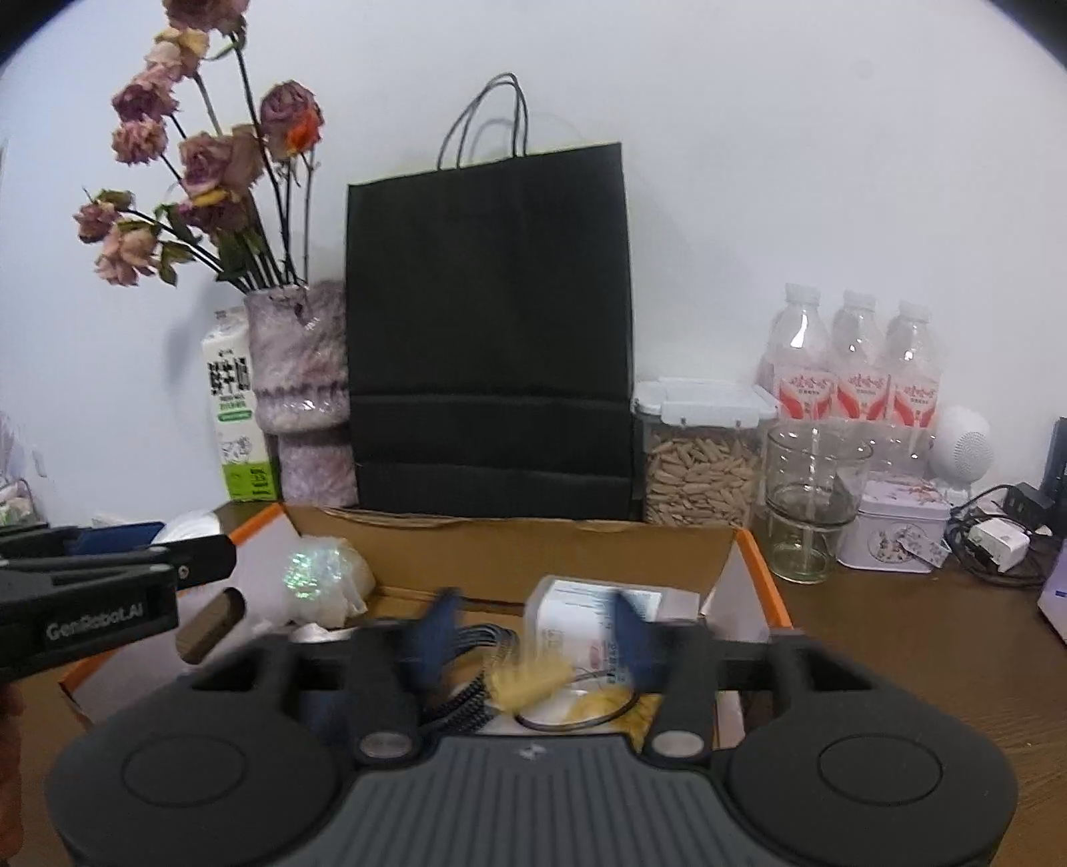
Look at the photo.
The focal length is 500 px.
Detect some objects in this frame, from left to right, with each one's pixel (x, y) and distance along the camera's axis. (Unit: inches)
1. milk carton: [248, 469], 20.7 in
2. black paper bag: [489, 318], 15.2 in
3. cardboard box: [496, 565], 13.0 in
4. clear food storage jar: [703, 439], 14.9 in
5. clear plastic container: [794, 369], 15.3 in
6. glass cup: [815, 473], 14.2 in
7. plastic water bottle: [861, 393], 15.0 in
8. white tin box: [891, 506], 13.0 in
9. plastic water bottle: [910, 355], 14.4 in

